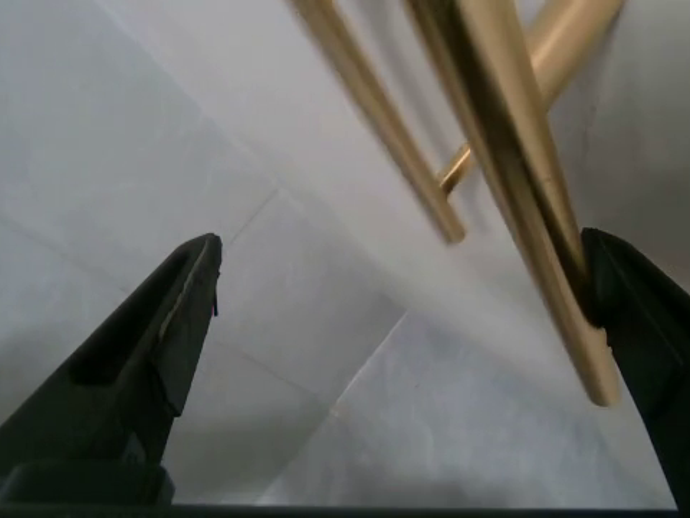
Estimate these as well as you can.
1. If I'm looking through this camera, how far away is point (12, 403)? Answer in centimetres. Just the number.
51.6
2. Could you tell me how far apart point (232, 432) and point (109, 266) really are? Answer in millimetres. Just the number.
322
